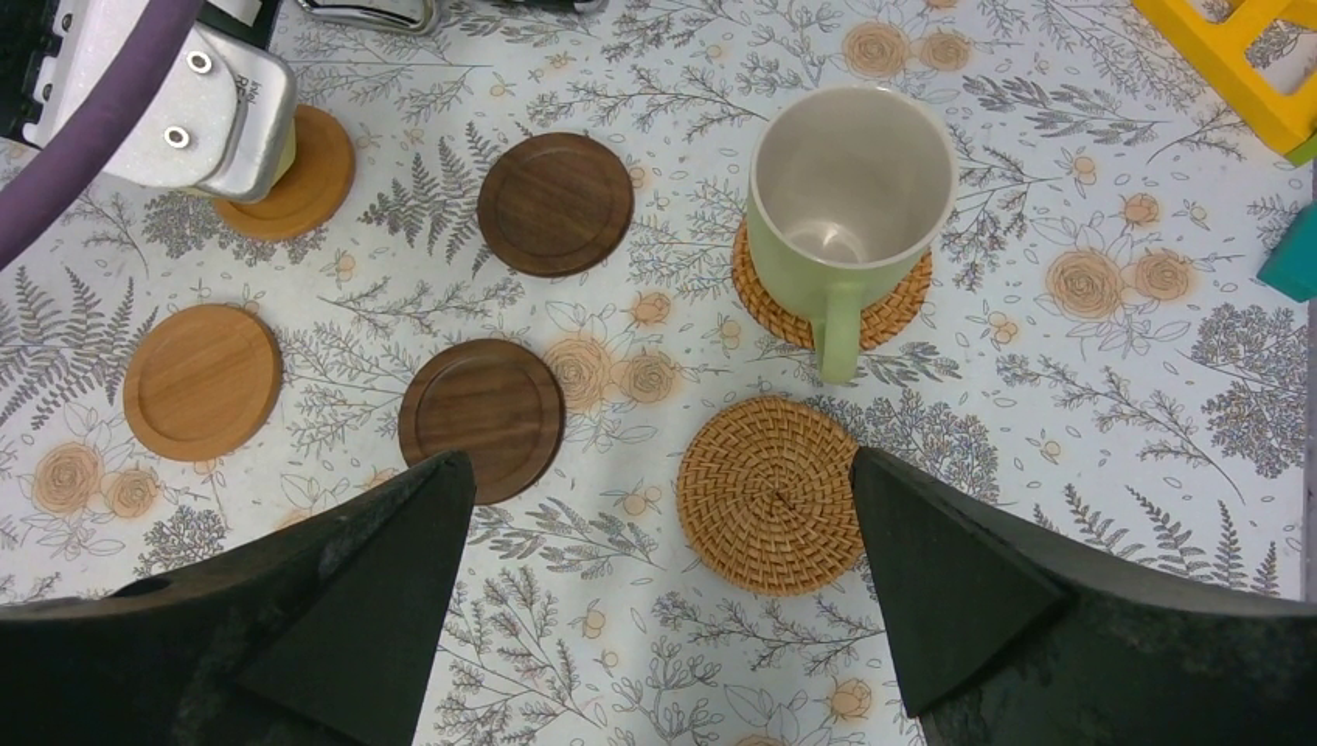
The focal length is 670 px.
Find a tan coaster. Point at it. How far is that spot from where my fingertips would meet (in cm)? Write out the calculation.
Where the fingertips would meet: pixel (661, 463), depth: about 14.9 cm
Tan coaster: pixel (202, 381), depth: about 37.3 cm
Forward = object depth - fingertip depth = 37.3 - 14.9 = 22.4 cm
Right of the fingertips: about -25.9 cm
Down from the fingertips: about -1.8 cm
Distance = sqrt(forward^2 + right^2 + down^2) = sqrt(22.4^2 + (-25.9)^2 + (-1.8)^2) = 34.3 cm
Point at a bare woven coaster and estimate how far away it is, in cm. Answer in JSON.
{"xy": [772, 493], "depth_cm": 33.8}
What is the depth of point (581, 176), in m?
0.387
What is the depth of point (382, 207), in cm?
39.8
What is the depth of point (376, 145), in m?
0.409
